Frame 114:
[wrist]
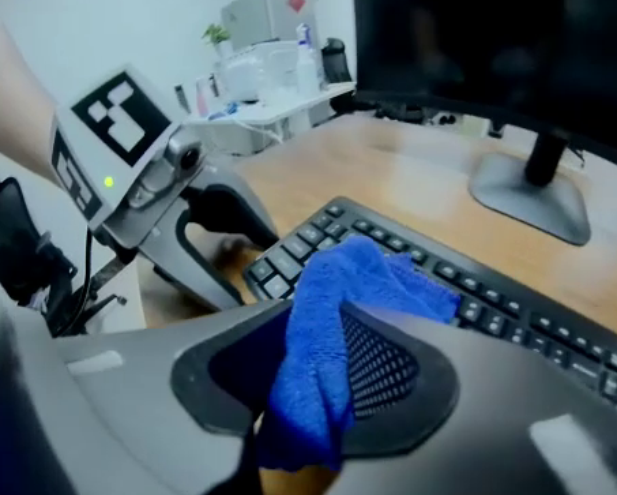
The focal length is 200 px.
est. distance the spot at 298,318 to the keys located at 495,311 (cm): 13.7
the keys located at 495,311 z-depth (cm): 11.7
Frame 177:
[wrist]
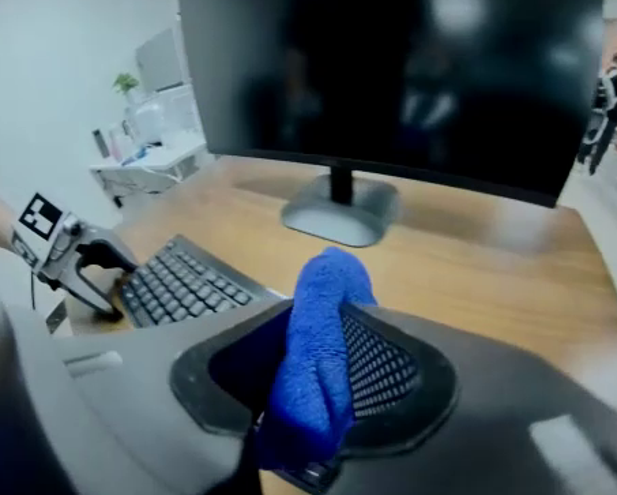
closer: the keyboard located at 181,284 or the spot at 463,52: spot at 463,52
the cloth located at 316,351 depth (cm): 9.3
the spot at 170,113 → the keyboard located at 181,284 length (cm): 94.2
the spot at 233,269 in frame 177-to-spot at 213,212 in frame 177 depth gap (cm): 13.7
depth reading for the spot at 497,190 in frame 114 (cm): 20.6
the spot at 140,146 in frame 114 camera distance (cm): 10.3
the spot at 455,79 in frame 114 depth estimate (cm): 16.5
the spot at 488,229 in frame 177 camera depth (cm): 26.2
